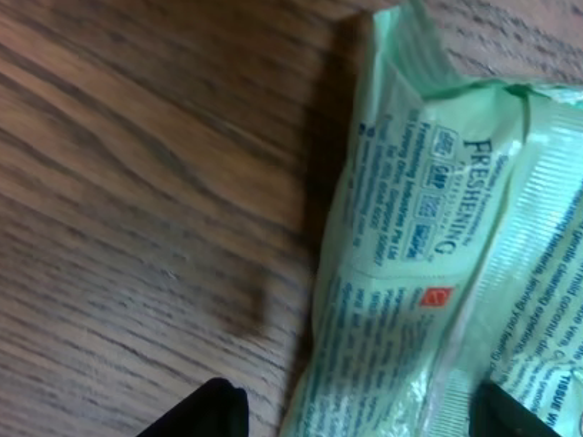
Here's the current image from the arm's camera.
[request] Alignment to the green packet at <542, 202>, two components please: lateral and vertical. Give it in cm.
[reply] Right 3.5 cm, then up 4.2 cm.
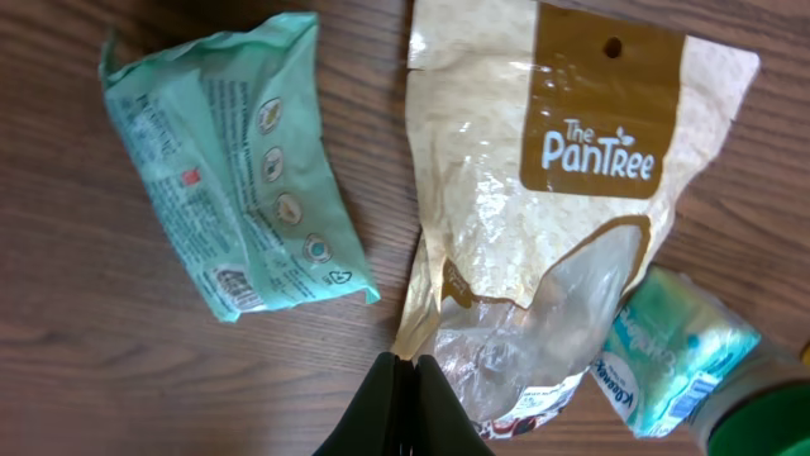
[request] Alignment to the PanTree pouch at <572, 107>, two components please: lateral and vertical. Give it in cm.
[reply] Right 6.2 cm, then up 4.6 cm.
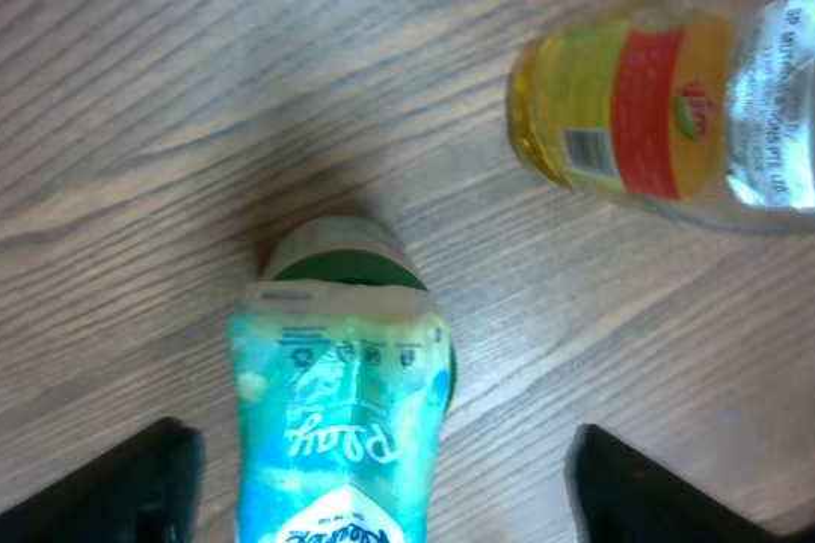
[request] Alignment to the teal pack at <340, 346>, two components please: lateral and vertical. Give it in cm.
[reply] Left 0.9 cm, then up 0.6 cm.
